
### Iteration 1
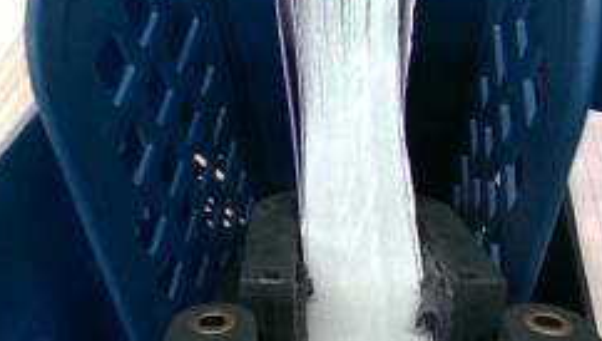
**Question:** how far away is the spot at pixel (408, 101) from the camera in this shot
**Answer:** Maybe 7.7 inches.


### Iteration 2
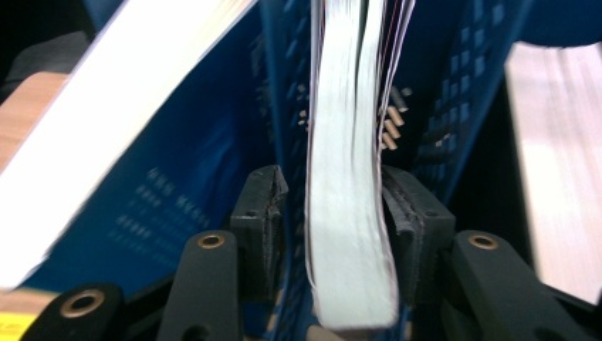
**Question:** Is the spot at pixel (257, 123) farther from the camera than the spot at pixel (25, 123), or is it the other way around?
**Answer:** It's the spot at pixel (25, 123).

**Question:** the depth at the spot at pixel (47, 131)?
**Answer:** Close to 4.2 inches.

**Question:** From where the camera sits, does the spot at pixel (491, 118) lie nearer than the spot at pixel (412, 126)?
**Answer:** yes


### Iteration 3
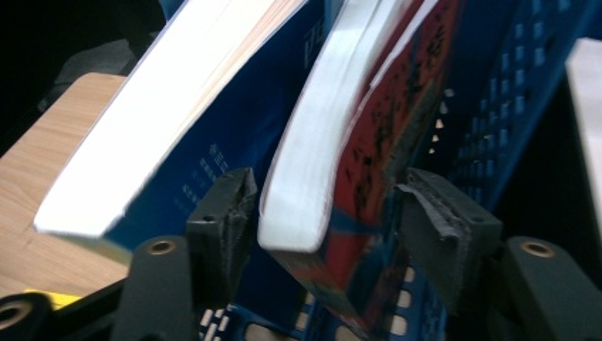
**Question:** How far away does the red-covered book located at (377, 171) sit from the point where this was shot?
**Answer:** The depth is 5.2 inches.

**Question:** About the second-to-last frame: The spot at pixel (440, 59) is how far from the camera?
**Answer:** I'd estimate 8.0 inches.


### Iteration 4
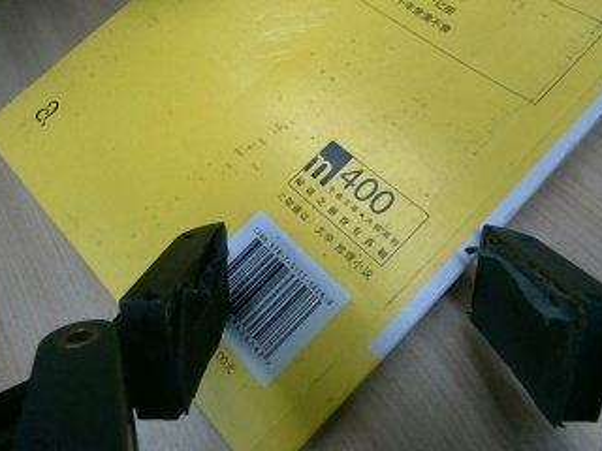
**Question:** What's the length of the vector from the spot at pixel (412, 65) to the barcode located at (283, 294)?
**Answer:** Somewhere around 2.6 inches.

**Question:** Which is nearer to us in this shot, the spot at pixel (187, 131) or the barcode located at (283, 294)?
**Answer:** The barcode located at (283, 294) is closer to the camera.

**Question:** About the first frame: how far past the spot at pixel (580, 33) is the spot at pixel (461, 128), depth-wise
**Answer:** 4.5 inches more distance.

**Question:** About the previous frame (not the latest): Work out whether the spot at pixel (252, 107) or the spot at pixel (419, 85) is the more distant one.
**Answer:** The spot at pixel (419, 85) is the more distant one.

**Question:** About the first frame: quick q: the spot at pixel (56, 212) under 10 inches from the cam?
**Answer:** yes

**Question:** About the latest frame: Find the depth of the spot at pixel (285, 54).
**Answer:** I'd say 4.6 inches.

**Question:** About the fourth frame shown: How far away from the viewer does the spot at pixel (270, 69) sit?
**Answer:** The camera is 4.5 inches from the spot at pixel (270, 69).

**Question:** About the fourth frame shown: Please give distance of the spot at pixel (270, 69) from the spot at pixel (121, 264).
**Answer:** Roughly 2.6 inches in a straight line.

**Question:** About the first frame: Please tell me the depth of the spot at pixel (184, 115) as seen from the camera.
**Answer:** 6.0 inches from the camera.

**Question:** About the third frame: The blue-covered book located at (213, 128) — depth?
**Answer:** Its depth is about 4.5 inches.

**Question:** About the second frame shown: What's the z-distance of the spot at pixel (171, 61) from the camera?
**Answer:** The camera is 4.6 inches from the spot at pixel (171, 61).

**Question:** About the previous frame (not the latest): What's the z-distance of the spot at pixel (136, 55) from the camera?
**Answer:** About 60.9 inches.

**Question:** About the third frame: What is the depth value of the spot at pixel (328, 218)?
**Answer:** About 3.4 inches.

